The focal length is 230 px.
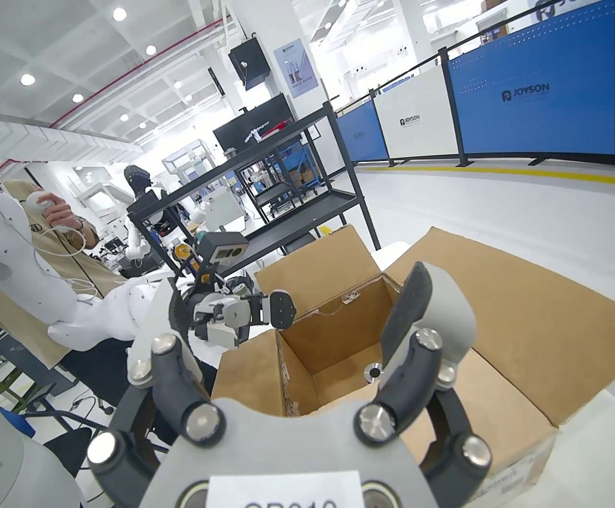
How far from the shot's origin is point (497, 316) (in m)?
0.250

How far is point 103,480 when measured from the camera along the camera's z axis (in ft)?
0.167

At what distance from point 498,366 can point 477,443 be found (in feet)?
0.737

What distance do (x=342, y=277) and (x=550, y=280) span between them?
0.941 feet

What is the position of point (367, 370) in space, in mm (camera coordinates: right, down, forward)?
(109, 208, 397)

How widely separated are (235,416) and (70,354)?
929 millimetres

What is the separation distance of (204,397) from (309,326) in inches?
15.66

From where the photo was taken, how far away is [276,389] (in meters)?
0.323

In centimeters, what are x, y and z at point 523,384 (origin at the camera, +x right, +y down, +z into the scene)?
(20.0, 12.2, 19.7)

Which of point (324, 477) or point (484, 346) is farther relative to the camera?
point (484, 346)

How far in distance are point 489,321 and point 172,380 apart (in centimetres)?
31.2

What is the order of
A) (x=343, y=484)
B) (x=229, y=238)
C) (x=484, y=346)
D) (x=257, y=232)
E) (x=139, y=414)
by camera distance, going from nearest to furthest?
(x=343, y=484) < (x=139, y=414) < (x=484, y=346) < (x=229, y=238) < (x=257, y=232)

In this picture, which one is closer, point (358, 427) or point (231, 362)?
point (358, 427)

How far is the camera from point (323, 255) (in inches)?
18.13

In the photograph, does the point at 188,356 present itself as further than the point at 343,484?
Yes

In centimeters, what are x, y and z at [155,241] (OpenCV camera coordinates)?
(-49.9, -2.5, 77.1)

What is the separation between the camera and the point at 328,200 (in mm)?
1014

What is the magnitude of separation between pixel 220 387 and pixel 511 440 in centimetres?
36.1

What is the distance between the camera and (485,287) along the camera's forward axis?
280mm

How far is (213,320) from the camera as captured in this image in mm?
292

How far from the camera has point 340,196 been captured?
3.219 ft

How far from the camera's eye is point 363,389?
0.275 meters

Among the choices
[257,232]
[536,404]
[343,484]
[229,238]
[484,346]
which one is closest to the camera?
[343,484]
